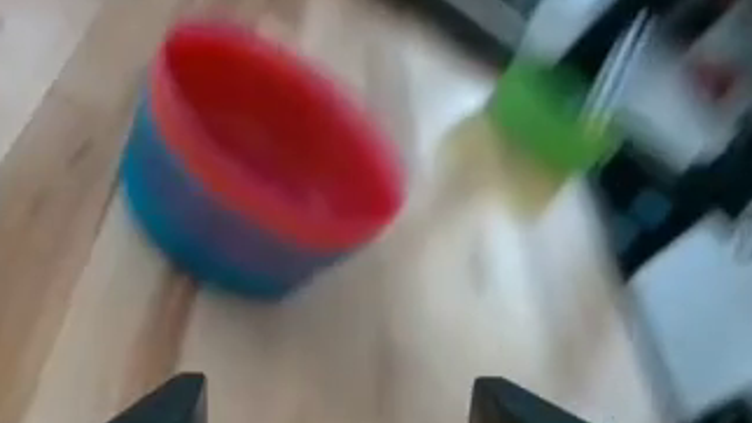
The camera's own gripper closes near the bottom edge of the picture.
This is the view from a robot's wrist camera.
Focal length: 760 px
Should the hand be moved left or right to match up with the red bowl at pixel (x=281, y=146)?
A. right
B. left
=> B
